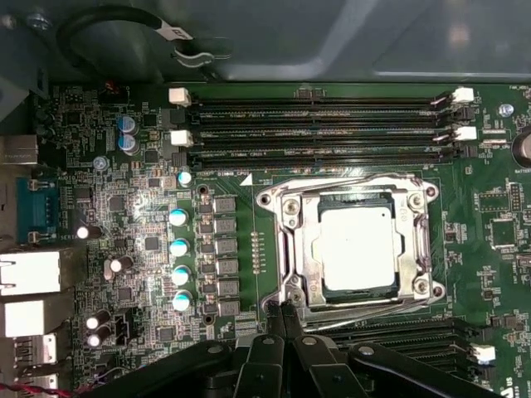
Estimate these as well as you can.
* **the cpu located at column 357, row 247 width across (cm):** 4
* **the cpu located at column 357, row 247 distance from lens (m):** 0.17
